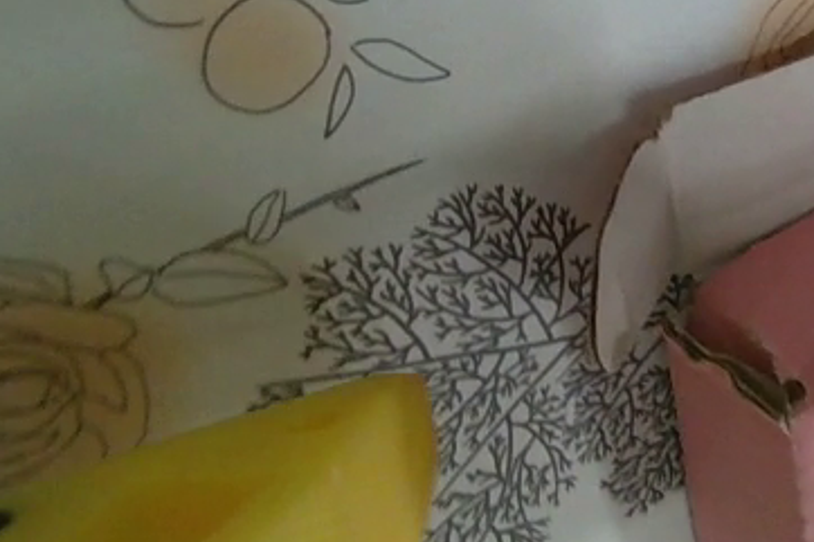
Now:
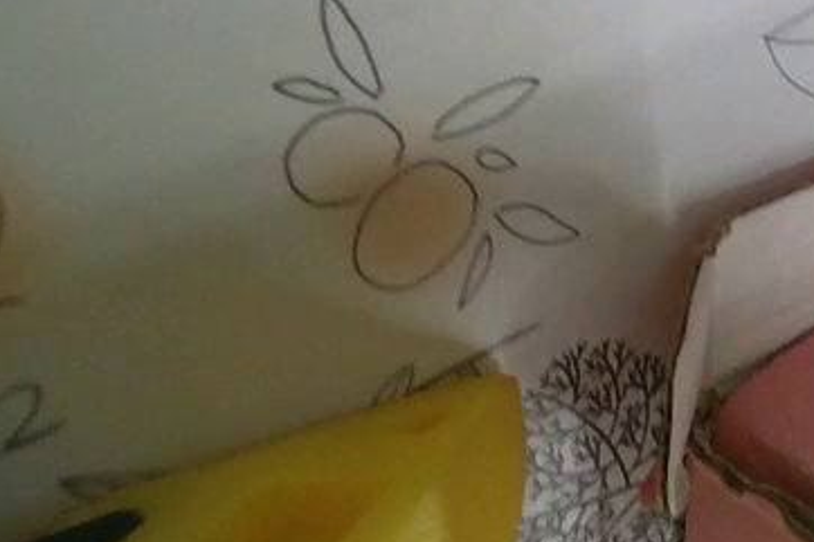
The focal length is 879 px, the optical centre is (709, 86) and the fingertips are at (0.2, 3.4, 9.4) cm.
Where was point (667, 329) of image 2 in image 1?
[580, 186]
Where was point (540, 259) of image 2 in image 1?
[410, 96]
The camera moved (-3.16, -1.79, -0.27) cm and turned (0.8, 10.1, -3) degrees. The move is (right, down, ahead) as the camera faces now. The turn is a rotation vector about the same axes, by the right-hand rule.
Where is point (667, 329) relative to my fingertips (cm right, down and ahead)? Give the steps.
Same point in image 1: (580, 186)
Lens distortion: small
With the camera's turn undone = (580, 186) rotated by (-0.8, -10.1, 3) degrees = (410, 192)
Parallax in x = 410 − 667 = -257 px
Pixels from centre = 410 − 709 = -299 px
Depth = (focal length × move right − pixels from centre × move ahead) ÷ parallax = (879 × (-3.16) − (-299) × (-0.27)) ÷ (-257) = (-2777.64 − 80.73) ÷ (-257) = -2858.37 ÷ (-257) = 11.1 cm
Right of the camera = (x − centre x) × depth ÷ focal length = (667 − 709) × 11.1 ÷ 879 = -0.5 cm
Down from the camera = (y − centre y) × depth ÷ focal length = (329 − 86) × 11.1 ÷ 879 = 3.1 cm
From the fingertips = (right, down, depth) − fingertips = (-0.5, 3.1, 11.1) − (0.2, 3.4, 9.4) = (-0.7, -0.3, 1.7) cm
Between the fingers? no
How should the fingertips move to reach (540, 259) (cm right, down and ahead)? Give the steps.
Same point in image 1: (410, 96)
Lens distortion: small
With the camera's turn undone = (410, 96) rotated by (-0.8, -10.1, 3) degrees = (224, 88)
Parallax in x = 224 − 540 = -316 px
Pixels from centre = 224 − 709 = -485 px
Depth = (focal length × move right − pixels from centre × move ahead) ÷ parallax = (879 × (-3.16) − (-485) × (-0.27)) ÷ (-316) = (-2777.64 − 130.95) ÷ (-316) = -2908.59 ÷ (-316) = 9.2 cm
Right of the camera = (x − centre x) × depth ÷ focal length = (540 − 709) × 9.2 ÷ 879 = -1.8 cm
Down from the camera = (y − centre y) × depth ÷ focal length = (259 − 86) × 9.2 ÷ 879 = 1.8 cm
From the fingertips = (right, down, depth) − fingertips = (-1.8, 1.8, 9.2) − (0.2, 3.4, 9.4) = (-2.0, -1.6, -0.2) cm
Between the fingers? maybe
